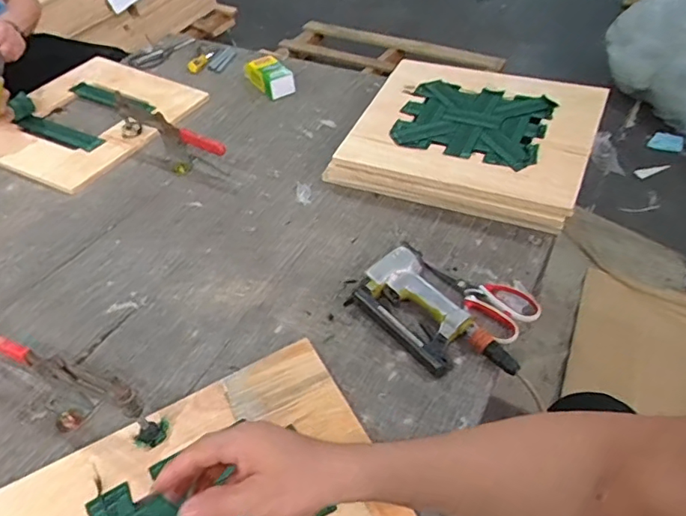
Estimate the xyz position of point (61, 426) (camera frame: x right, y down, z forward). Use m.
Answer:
(-0.365, 0.218, 0.688)

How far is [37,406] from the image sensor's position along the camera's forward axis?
711mm

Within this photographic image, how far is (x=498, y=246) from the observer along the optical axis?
2.839 feet

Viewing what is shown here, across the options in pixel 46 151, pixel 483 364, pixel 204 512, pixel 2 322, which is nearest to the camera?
pixel 204 512

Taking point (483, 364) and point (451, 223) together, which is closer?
point (483, 364)

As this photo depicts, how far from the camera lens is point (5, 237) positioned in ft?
3.17

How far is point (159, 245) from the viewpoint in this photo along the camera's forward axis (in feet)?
3.02

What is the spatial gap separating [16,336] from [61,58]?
1.06 meters

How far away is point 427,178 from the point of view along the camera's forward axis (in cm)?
90.2

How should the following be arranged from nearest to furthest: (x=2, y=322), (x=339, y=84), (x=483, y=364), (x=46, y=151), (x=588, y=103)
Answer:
(x=483, y=364) → (x=2, y=322) → (x=588, y=103) → (x=46, y=151) → (x=339, y=84)

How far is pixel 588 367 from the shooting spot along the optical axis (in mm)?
1312

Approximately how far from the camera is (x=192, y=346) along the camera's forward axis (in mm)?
763

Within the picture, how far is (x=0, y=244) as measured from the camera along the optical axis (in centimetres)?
95.3

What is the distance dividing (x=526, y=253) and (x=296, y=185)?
439 millimetres

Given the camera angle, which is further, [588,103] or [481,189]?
[588,103]

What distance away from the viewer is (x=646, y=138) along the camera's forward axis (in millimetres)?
1842

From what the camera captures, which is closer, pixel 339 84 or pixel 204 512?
pixel 204 512

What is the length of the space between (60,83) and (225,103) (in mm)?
450

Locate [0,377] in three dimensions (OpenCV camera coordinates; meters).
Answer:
(-0.483, 0.168, 0.745)

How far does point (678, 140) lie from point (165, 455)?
74.38 inches

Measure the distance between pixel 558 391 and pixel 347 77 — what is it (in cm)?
92.6

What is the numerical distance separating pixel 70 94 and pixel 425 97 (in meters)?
0.86

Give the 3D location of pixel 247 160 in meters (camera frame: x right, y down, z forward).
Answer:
(-0.197, -0.200, 1.091)
